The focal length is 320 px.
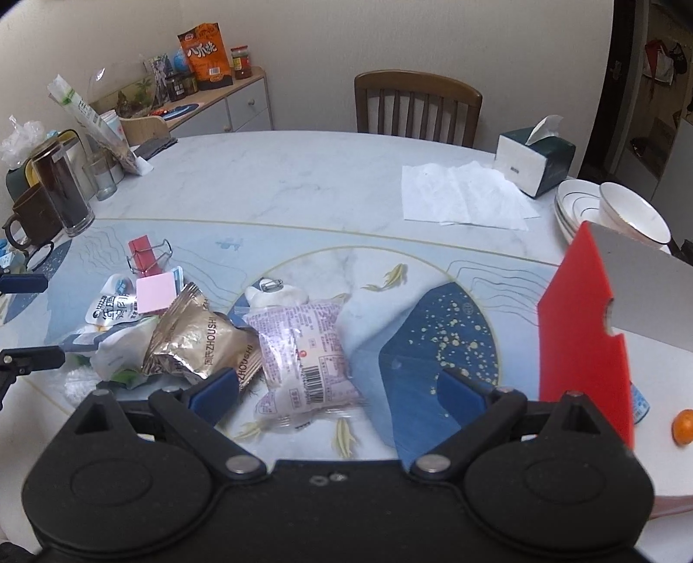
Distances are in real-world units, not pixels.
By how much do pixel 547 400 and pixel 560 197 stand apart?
26.9 cm

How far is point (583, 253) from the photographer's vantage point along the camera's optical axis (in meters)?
0.19

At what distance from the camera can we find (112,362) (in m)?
0.20

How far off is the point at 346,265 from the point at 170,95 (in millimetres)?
1048

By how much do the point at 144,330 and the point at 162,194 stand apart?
337 mm

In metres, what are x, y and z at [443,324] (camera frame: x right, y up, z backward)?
(0.093, -0.025, -0.276)

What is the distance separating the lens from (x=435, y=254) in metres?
0.34

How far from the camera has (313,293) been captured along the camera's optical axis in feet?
1.00

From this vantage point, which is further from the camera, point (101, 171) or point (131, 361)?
point (101, 171)

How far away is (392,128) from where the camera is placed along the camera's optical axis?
1.10 metres

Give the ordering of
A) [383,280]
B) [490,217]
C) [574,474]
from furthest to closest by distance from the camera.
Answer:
[490,217], [383,280], [574,474]

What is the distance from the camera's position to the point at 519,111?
0.91 m

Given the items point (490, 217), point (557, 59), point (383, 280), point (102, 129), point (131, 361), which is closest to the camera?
point (131, 361)

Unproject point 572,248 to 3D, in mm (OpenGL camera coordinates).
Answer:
(194, 39, -215)

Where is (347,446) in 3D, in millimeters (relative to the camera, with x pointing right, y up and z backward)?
(6, -106, -211)

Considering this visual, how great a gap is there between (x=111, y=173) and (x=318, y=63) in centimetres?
86.8

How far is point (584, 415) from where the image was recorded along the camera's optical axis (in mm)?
69

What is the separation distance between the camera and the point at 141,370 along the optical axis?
0.23m

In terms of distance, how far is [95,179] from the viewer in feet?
1.49

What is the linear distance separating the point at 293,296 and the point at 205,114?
803 mm

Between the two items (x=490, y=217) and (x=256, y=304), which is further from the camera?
(x=490, y=217)

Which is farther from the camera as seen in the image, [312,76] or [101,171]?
[312,76]

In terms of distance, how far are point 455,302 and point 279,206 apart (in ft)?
0.83
